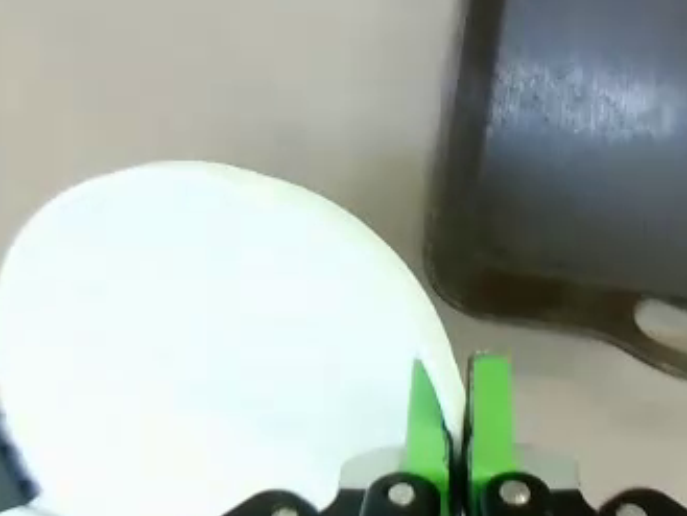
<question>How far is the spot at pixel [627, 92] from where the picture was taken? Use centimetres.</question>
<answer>Roughly 30.7 cm.</answer>
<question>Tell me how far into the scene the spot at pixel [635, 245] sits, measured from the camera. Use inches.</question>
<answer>Maybe 12.6 in.</answer>
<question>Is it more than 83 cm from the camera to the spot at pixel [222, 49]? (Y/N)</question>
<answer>N</answer>
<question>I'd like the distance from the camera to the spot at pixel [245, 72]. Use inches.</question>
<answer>I'd estimate 13.2 in.</answer>
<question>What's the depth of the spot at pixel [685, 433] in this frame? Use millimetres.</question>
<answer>Around 330 mm.</answer>
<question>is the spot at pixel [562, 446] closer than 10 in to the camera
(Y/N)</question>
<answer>N</answer>
